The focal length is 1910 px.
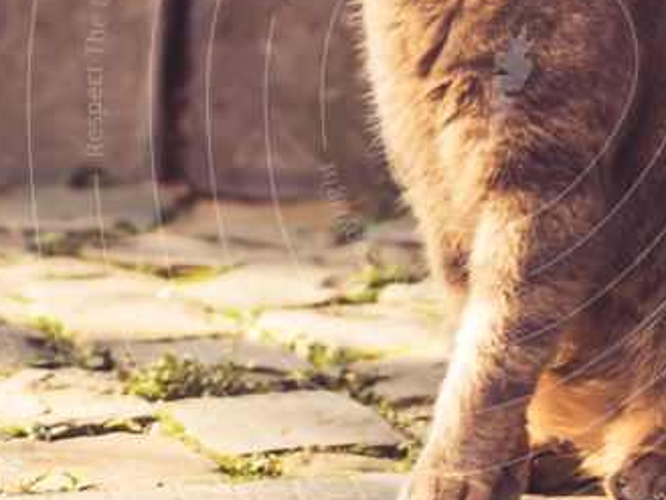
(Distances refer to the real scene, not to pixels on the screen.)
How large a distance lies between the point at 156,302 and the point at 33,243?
65 centimetres

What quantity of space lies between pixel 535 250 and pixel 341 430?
0.71 m

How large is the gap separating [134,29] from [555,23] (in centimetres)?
263

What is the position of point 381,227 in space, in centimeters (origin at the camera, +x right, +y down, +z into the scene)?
(13, -6, 517)

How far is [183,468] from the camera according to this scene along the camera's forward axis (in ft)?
10.8

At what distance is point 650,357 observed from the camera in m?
3.19

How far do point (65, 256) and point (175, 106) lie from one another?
3.01 ft

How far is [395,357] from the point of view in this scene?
13.3ft

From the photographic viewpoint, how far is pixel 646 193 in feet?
10.4

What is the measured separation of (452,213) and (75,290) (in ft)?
4.94

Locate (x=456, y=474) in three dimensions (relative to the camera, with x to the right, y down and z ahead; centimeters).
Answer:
(19, 35, 300)

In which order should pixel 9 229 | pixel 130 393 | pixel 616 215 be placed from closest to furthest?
pixel 616 215 < pixel 130 393 < pixel 9 229

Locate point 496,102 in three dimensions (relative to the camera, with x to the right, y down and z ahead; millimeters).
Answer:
(263, -238, 3062)

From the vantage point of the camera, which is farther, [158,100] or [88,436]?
[158,100]

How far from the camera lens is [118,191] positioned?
5.47m

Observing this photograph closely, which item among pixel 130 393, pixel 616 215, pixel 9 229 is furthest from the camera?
pixel 9 229

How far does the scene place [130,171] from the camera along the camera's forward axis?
556 centimetres

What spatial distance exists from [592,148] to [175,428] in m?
0.98

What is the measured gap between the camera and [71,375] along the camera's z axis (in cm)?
382

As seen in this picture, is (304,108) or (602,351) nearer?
(602,351)

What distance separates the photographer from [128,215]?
17.2 ft

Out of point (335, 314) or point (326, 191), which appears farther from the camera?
point (326, 191)

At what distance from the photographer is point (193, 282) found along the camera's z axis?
4.58m
